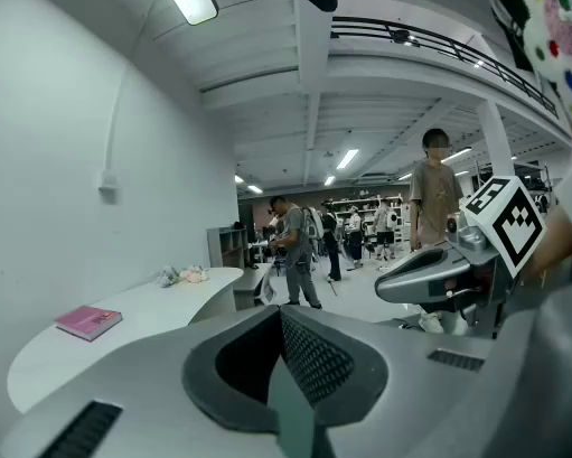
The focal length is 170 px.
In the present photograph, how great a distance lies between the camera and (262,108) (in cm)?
206.9

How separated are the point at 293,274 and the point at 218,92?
8.377 ft

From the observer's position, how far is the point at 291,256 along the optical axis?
2.323m

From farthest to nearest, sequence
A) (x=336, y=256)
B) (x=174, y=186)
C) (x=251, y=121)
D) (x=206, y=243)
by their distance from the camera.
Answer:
(x=336, y=256)
(x=251, y=121)
(x=206, y=243)
(x=174, y=186)

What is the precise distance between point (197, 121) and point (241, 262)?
1849 mm

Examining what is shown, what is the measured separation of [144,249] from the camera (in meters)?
0.816

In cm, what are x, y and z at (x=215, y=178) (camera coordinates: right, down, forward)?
(-83.8, -59.8, 186.2)

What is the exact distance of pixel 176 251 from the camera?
1114 mm

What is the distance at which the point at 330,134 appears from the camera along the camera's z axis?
3018 millimetres

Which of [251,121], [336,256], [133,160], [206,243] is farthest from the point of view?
[336,256]

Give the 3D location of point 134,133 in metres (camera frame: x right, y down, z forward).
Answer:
(-0.899, -0.563, 0.709)

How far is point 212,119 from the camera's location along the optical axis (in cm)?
176.4

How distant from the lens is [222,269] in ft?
3.583

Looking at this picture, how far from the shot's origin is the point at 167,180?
3.419ft

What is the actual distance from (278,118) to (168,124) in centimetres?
180.9

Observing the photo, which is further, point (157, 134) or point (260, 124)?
point (260, 124)

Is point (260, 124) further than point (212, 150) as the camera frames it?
Yes

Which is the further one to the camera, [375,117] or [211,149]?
[375,117]

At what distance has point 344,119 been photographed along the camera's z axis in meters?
2.537

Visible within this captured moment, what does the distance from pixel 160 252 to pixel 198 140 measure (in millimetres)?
1186

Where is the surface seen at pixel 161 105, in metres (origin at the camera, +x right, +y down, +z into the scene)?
(-0.922, -0.914, 0.900)

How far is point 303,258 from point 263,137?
2230 mm

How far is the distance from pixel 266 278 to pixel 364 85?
8.369 ft
